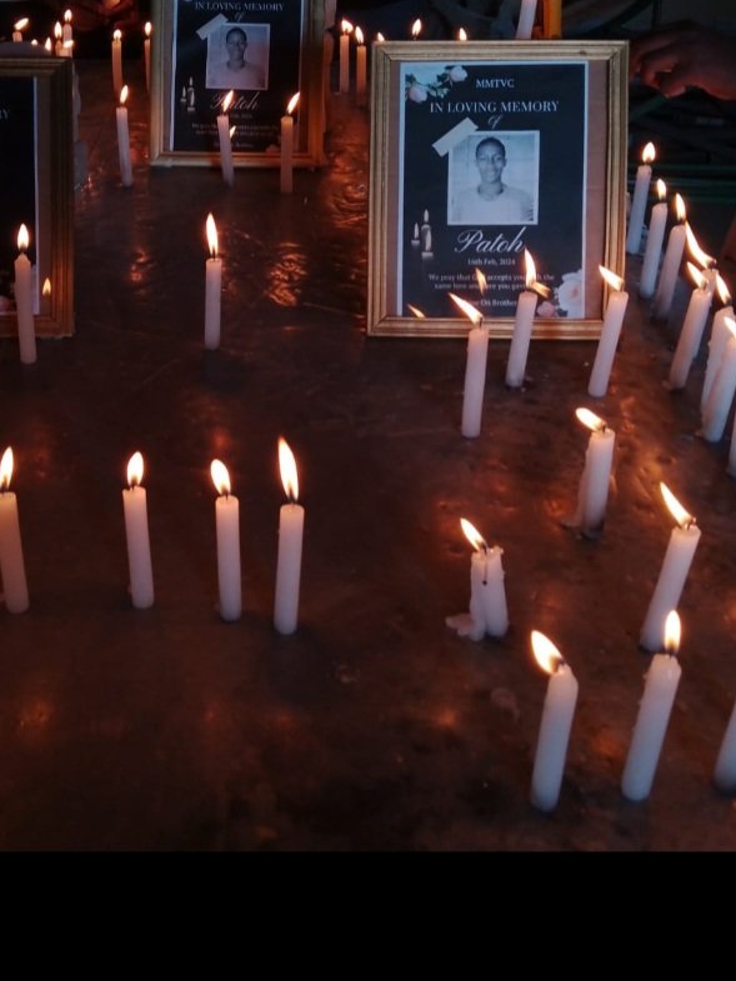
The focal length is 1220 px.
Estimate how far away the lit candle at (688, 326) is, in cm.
252.1
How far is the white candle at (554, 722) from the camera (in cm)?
149.1
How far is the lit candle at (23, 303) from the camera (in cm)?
265.2
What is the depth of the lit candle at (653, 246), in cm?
299.4
